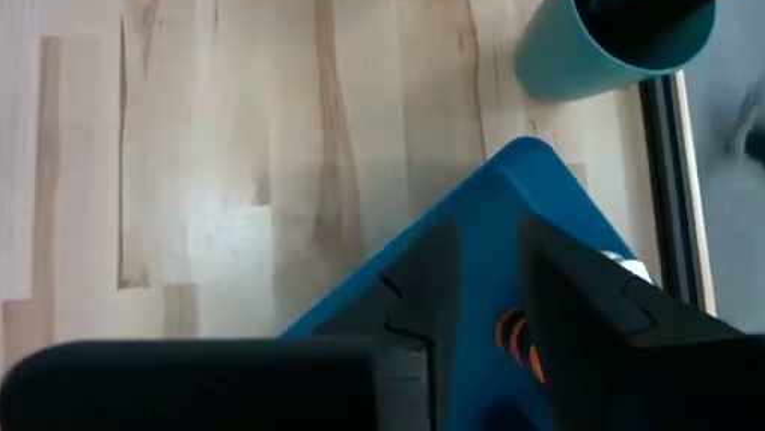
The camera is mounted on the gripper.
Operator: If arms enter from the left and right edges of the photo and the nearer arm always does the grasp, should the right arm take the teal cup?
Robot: Yes
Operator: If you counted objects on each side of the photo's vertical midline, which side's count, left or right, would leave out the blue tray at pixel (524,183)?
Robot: Left
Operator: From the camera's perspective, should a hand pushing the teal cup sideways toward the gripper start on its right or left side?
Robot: Right
